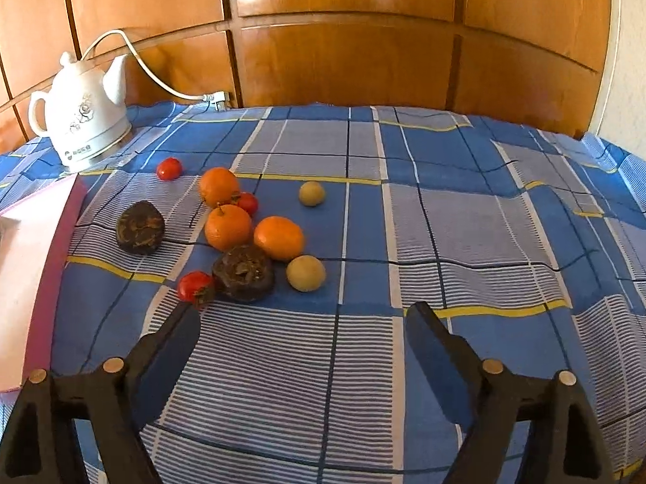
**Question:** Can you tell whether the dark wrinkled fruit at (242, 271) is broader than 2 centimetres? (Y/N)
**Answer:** Y

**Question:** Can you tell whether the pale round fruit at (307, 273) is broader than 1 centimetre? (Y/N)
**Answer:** Y

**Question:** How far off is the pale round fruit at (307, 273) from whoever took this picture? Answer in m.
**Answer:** 0.203 metres or so.

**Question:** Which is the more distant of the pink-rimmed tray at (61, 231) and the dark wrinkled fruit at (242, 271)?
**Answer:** I'd go with the pink-rimmed tray.

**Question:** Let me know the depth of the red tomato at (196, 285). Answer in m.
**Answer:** 0.192 metres from the camera.

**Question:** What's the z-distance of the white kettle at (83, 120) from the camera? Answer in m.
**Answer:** The depth is 0.345 metres.

